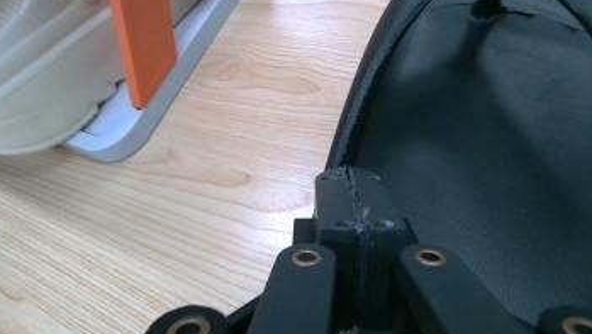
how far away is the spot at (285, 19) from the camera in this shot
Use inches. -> about 8.9 inches
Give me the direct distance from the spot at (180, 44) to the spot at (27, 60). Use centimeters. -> about 7.4 centimeters
